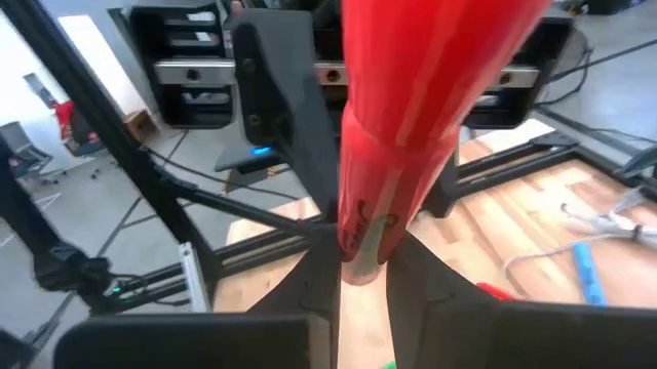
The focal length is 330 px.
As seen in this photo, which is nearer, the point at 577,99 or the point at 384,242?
the point at 384,242

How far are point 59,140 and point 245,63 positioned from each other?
20.386 feet

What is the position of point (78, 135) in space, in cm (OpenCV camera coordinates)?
(-365.2, -76.1, 487.8)

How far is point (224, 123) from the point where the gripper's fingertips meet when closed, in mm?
101

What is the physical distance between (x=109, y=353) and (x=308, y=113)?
0.294 feet

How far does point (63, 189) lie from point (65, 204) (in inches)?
30.41

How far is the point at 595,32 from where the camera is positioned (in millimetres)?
3282

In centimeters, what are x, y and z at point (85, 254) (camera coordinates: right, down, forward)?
(-48.1, 13.6, 66.2)

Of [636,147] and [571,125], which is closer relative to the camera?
[636,147]

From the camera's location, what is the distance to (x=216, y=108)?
17.0 cm

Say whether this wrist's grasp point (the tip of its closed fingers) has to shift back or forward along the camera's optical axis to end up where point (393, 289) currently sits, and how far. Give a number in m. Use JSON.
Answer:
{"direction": "back", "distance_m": 0.030}

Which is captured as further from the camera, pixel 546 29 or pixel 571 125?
pixel 571 125

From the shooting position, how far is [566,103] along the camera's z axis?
7.879 feet

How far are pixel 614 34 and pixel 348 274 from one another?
4297mm

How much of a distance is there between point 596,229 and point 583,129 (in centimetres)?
207.8

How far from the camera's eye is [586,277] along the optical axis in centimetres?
41.5

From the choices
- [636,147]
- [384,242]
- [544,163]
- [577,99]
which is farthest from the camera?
[577,99]

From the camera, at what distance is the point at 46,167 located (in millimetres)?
4818

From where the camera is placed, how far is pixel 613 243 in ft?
1.487

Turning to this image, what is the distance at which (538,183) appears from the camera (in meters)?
0.593

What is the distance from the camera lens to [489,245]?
52.1 centimetres

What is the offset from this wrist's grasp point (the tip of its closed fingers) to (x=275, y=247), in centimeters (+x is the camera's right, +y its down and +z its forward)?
(-11.0, 10.4, 56.1)

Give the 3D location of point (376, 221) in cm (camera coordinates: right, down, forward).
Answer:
(1.1, 0.8, 7.3)

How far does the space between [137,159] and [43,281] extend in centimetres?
31.9

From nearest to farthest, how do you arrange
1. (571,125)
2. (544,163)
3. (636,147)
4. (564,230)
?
(564,230)
(544,163)
(636,147)
(571,125)

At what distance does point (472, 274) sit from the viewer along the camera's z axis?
0.488 m

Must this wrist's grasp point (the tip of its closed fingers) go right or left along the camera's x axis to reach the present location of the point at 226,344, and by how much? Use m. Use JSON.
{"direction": "left", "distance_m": 0.021}
